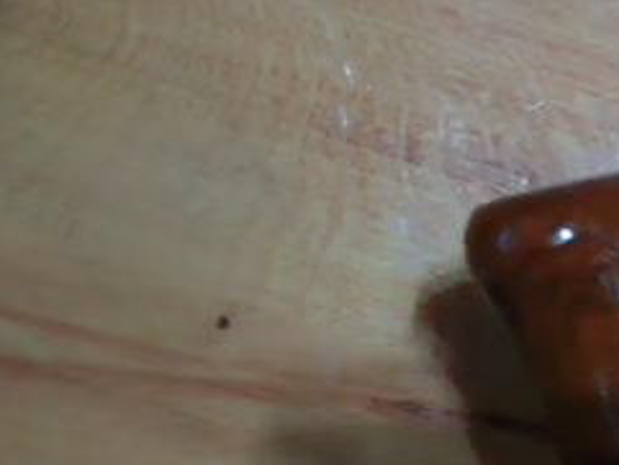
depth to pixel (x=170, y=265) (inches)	14.7
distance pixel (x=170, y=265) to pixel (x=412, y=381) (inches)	3.4
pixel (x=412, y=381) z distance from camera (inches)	14.1
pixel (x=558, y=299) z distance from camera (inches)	8.6
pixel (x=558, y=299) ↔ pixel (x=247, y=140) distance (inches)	6.9
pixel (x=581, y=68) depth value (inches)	14.1
